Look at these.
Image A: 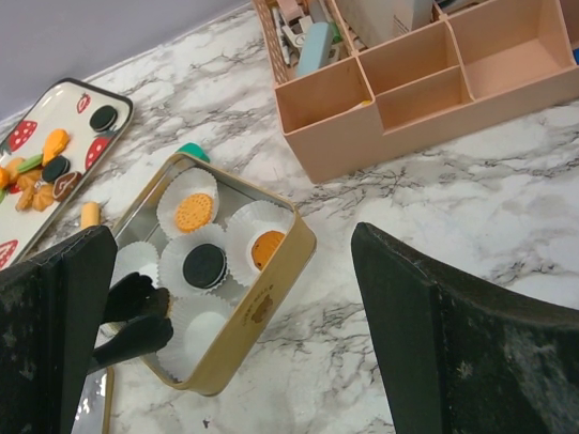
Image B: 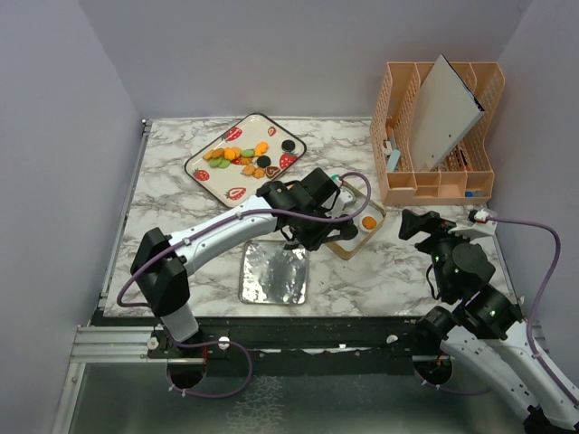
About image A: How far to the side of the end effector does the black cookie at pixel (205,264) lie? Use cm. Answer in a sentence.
The left/right displacement of the black cookie at pixel (205,264) relative to the tool tip is 3cm left.

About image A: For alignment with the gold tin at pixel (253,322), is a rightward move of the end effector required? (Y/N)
Y

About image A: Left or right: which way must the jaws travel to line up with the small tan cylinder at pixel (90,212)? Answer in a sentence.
The small tan cylinder at pixel (90,212) is positioned to the gripper's left.

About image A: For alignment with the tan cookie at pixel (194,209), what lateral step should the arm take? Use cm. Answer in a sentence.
Laterally, the tan cookie at pixel (194,209) lies away from the gripper tips by 5cm left.

